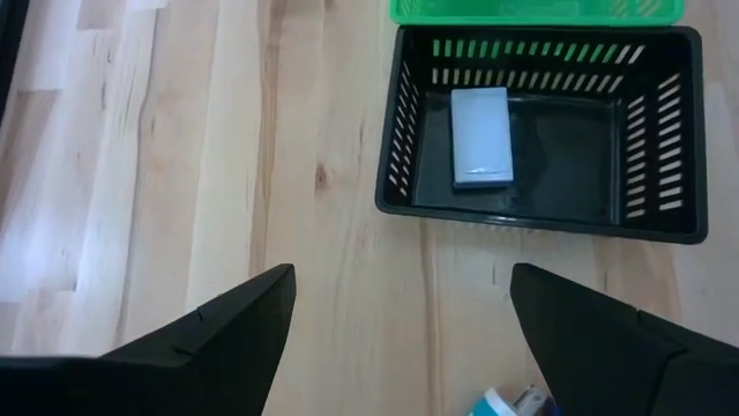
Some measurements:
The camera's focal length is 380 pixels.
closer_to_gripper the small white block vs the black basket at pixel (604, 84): The small white block
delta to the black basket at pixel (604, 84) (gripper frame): Right 133 mm, up 51 mm, forward 147 mm
